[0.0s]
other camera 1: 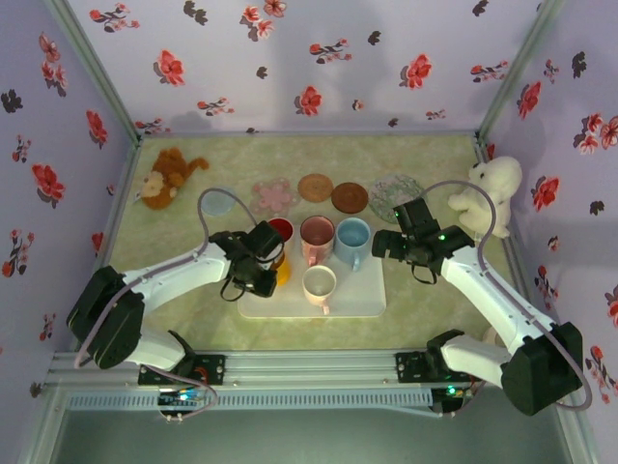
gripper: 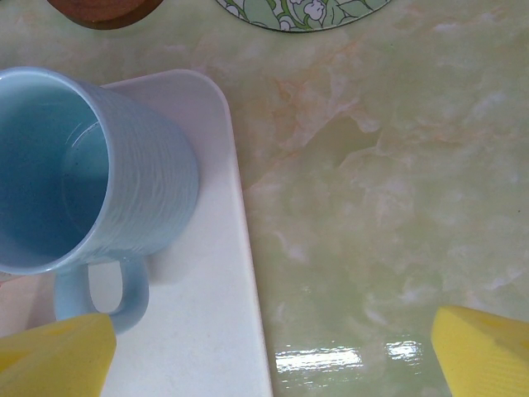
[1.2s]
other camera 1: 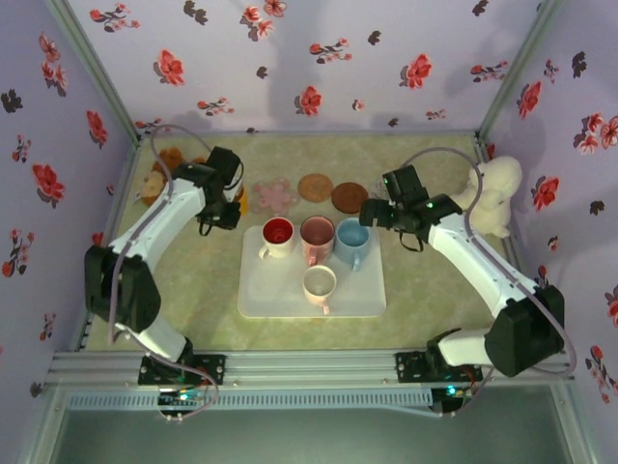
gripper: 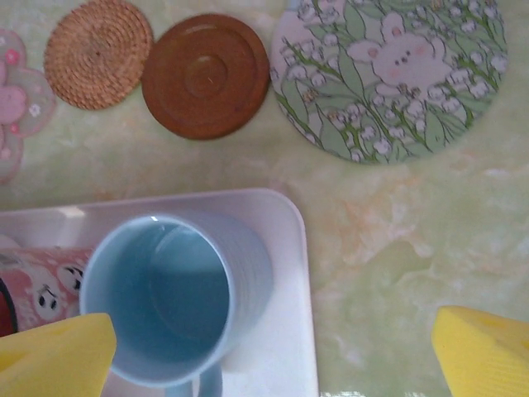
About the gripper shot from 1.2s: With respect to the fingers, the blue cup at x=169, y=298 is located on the left.
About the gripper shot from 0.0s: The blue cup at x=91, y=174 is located 18.4 cm from the end effector's fingertips.
